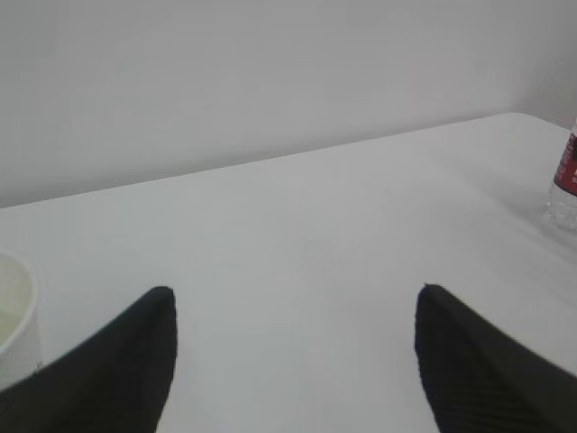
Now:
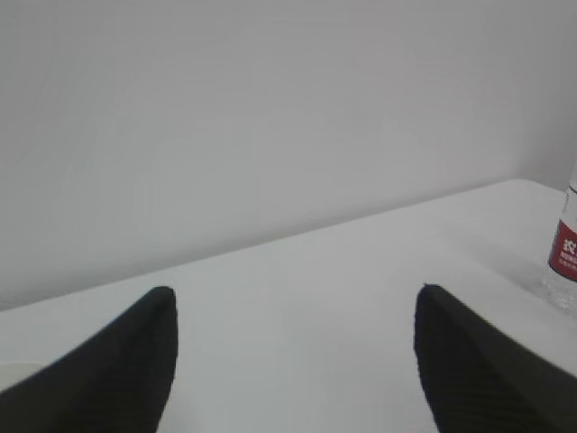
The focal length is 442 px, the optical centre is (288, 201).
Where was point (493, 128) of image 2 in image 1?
[498, 55]
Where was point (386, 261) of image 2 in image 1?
[383, 188]
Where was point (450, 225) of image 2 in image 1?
[449, 155]
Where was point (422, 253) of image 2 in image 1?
[421, 180]
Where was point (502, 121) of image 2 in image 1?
[508, 48]
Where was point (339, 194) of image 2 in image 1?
[335, 120]
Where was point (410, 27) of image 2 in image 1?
out of view
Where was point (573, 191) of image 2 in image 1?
out of view
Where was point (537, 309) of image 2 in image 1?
[539, 235]
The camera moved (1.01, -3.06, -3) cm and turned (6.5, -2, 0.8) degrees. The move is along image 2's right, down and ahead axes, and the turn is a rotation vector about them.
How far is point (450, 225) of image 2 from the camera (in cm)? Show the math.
Match in image 1: (449, 155)
Lens distortion: small
Corrected for the turn = (449, 155) rotated by (-6.5, 2, -0.8) degrees = (465, 203)
Disparity in y = 203 − 225 = -22 px
Pixels from centre = 203 − 201 = 2 px
Depth = (focal length × move down − pixels from centre × move ahead) ÷ disparity = (442 × (-3.06) − 2 × (-3)) ÷ (-22) = (-1352.52 − (-6)) ÷ (-22) = -1346.52 ÷ (-22) = 61.2 cm
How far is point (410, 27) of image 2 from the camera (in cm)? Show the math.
Match in image 1: out of view, so can't triangulate
Estimated depth ≈ 55.6 cm
